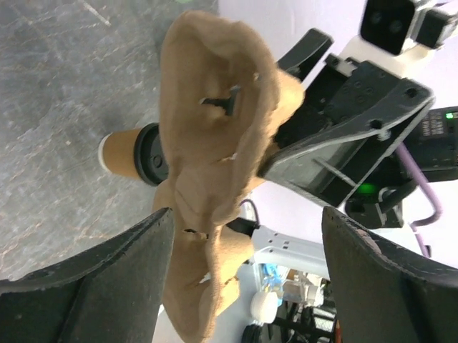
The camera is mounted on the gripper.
distance from fingertips to the carrier at column 214, row 143 (m): 0.07
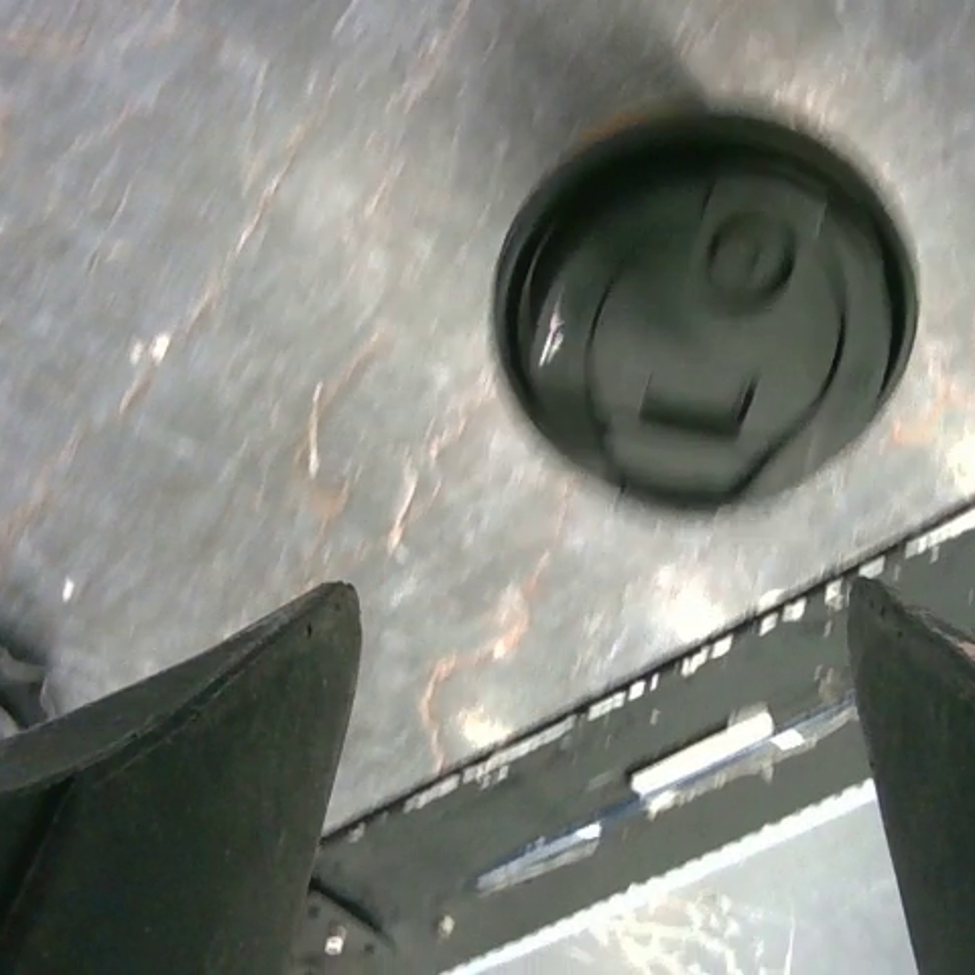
distance from fingertips to the round black lid (m): 0.06
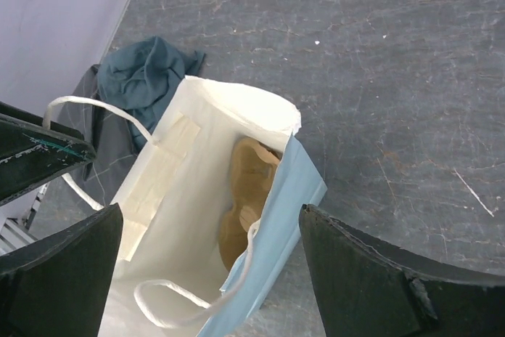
distance from fingertips to the brown pulp cup carrier at column 249, row 186 (m): 0.27
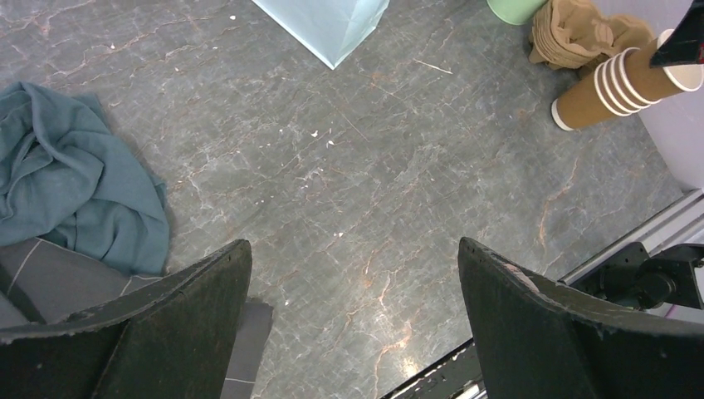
distance from fingertips to the pale blue paper bag at column 323, row 25 (m): 0.40
